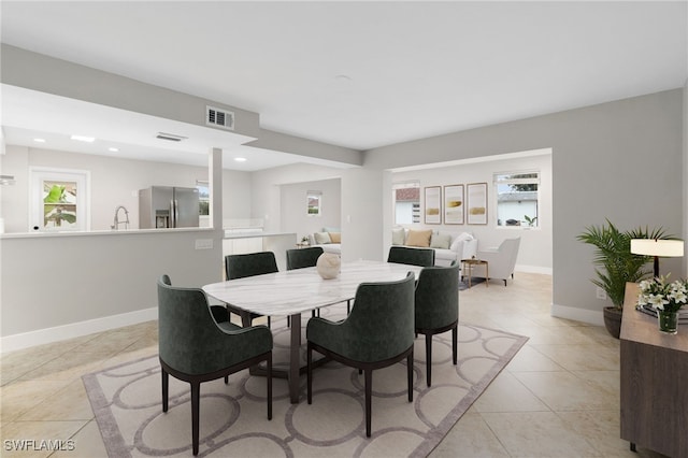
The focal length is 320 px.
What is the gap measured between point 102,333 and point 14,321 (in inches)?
27.1

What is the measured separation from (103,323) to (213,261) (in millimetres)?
1309

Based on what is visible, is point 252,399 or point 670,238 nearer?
point 252,399

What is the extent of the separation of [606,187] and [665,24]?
1.86 m

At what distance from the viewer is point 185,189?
20.8 ft

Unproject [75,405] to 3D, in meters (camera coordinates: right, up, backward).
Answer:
(-1.73, -1.14, -2.05)

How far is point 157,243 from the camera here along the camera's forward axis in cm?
377

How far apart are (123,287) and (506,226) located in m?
7.04

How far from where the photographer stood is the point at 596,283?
3457 millimetres

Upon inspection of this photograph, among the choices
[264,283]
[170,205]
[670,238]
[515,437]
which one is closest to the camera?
[515,437]

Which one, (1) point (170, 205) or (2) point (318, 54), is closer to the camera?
(2) point (318, 54)

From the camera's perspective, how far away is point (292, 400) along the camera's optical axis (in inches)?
80.4

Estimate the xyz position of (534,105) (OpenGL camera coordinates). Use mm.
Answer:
(2147, 1385, -3562)

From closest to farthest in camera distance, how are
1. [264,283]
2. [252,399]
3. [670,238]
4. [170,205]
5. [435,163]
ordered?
[252,399] < [264,283] < [670,238] < [435,163] < [170,205]

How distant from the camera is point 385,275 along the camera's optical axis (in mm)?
2793

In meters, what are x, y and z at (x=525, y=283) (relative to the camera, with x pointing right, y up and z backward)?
(3.29, -0.98, -5.74)

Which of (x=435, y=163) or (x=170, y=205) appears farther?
(x=170, y=205)

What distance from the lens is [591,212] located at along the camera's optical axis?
358 centimetres

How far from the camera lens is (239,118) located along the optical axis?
143 inches

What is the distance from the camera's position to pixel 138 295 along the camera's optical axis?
3.64 metres

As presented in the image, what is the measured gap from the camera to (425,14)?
1.91 m

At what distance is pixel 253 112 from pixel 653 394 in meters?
4.03

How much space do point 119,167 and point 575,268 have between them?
305 inches
